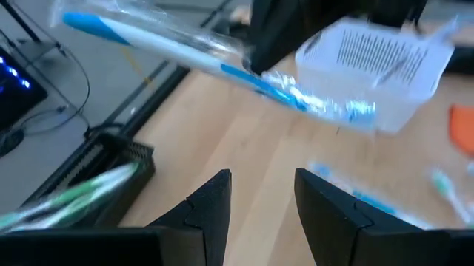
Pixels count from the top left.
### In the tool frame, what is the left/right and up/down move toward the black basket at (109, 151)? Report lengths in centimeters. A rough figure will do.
left: 22 centimetres and down: 10 centimetres

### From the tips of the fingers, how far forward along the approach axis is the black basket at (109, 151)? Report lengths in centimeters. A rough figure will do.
26 centimetres

